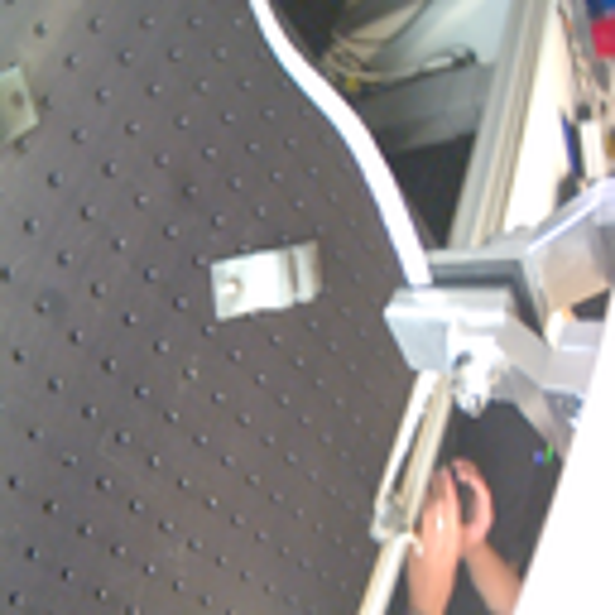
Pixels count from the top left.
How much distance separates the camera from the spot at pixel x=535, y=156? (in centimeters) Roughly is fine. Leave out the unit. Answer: 66
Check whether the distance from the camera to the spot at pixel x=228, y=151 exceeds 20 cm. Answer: yes
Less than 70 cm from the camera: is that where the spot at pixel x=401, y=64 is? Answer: no
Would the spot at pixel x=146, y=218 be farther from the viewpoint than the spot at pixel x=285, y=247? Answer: no
